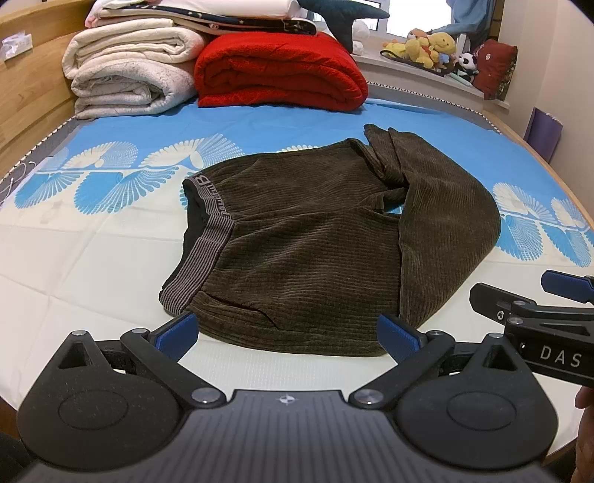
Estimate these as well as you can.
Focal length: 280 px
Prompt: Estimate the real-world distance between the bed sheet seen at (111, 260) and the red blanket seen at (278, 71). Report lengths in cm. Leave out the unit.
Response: 69

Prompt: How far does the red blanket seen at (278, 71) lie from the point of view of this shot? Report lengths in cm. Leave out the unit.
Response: 70

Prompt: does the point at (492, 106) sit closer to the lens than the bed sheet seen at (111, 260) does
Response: No.

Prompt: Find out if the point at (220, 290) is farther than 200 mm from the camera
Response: Yes.

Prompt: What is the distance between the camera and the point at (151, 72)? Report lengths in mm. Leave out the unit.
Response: 653

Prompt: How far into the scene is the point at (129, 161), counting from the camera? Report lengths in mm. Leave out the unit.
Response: 560

